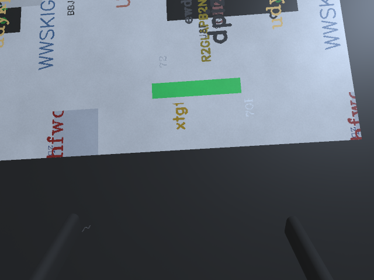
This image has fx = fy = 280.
### depth of pixel (x=200, y=44)
a) 335 mm b) 194 mm
b

### How far off is pixel (x=33, y=182) from whoever took this picture?
a) 276 mm b) 184 mm
b

### Distance of pixel (x=280, y=9) from the lens?
a) 349 mm b) 196 mm
b

### Give me the depth of pixel (x=264, y=123).
a) 183 mm b) 114 mm c) 45 mm d) 71 mm
a

